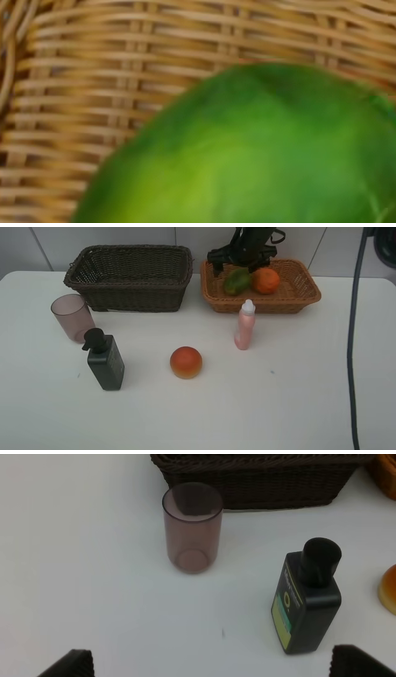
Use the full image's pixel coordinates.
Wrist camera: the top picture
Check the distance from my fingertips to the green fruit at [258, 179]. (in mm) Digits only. 13
